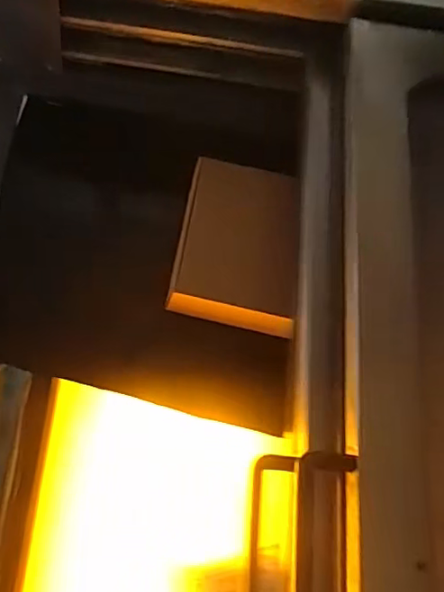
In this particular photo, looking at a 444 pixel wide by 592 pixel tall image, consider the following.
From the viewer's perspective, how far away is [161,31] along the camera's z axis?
87.2 centimetres

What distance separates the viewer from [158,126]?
1009mm

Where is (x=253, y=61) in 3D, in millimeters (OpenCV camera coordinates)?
(41, -402, 947)

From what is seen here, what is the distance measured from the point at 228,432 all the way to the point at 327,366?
206mm

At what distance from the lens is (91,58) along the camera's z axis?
0.917 meters

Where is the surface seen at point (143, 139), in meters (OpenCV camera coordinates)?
(-0.164, -0.308, 1.037)

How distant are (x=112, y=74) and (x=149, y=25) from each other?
0.123 metres

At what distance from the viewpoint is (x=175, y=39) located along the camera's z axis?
0.888 metres

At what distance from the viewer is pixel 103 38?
0.893 m

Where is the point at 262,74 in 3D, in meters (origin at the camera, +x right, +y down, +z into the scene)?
(0.057, -0.385, 0.961)

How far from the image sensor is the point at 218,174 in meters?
0.923

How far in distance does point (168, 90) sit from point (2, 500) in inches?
29.53

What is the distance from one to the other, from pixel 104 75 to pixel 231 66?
8.85 inches

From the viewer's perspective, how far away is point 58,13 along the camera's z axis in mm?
823

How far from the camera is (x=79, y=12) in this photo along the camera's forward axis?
0.824m

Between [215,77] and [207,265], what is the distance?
1.110 feet

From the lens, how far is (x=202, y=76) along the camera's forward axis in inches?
37.95
